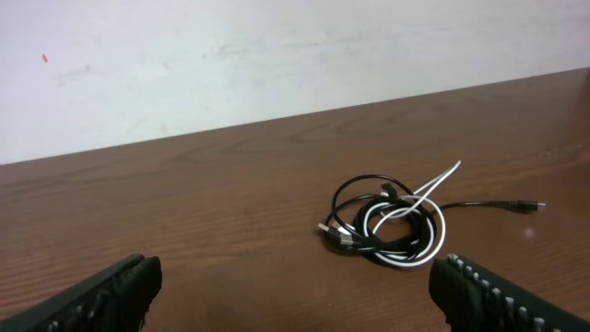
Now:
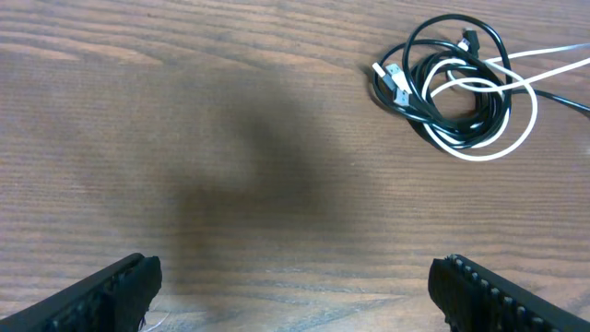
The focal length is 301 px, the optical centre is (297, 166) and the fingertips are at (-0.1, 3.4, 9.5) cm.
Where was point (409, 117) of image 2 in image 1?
[360, 251]
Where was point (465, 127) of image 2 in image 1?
[406, 244]
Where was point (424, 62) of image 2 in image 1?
[359, 213]
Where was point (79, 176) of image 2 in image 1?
out of view
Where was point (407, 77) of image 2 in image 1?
[344, 223]
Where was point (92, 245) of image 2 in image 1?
out of view
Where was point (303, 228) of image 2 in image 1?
out of view
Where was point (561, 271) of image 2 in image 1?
out of view
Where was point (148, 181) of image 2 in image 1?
out of view
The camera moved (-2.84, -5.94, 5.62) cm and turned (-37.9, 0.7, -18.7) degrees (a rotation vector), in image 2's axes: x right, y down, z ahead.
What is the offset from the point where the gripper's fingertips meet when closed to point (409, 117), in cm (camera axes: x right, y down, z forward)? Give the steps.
In image 1: (360, 251)
Lens distortion: small
Corrected for the turn = (360, 251) rotated by (37.9, -0.7, 18.7) degrees = (360, 64)
Shift in y = 64 − 117 = -53 px
Pixels from centre = 64 − 166 = -102 px
Depth = (focal length × move down − pixels from centre × move ahead) ÷ shift = (301 × (-5.94) − (-102) × 5.62) ÷ (-53) = (-1787.94 − (-573.24)) ÷ (-53) = -1214.7 ÷ (-53) = 22.9 cm
Right of the camera = (x − centre x) × depth ÷ focal length = (409 − 297) × 22.9 ÷ 301 = 8.5 cm
Down from the camera = (y − centre y) × depth ÷ focal length = (117 − 166) × 22.9 ÷ 301 = -3.7 cm
From the fingertips = (right, down, depth) − fingertips = (8.5, -3.7, 22.9) − (-0.1, 3.4, 9.5) = (8.6, -7.1, 13.4) cm
Between the fingers? no
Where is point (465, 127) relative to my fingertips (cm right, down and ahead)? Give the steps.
In image 1: (406, 244)
Lens distortion: small
Corrected for the turn = (406, 244) rotated by (37.9, -0.7, 18.7) degrees = (406, 73)
Shift in x = 406 − 465 = -59 px
Pixels from centre = 406 − 297 = 109 px
Depth = (focal length × move right − pixels from centre × move ahead) ÷ shift = (301 × (-2.84) − 109 × 5.62) ÷ (-59) = (-854.84 − 612.58) ÷ (-59) = -1467.42 ÷ (-59) = 24.9 cm
Right of the camera = (x − centre x) × depth ÷ focal length = (465 − 297) × 24.9 ÷ 301 = 13.9 cm
Down from the camera = (y − centre y) × depth ÷ focal length = (127 − 166) × 24.9 ÷ 301 = -3.2 cm
From the fingertips = (right, down, depth) − fingertips = (13.9, -3.2, 24.9) − (-0.1, 3.4, 9.5) = (14.0, -6.6, 15.4) cm
Between the fingers? no
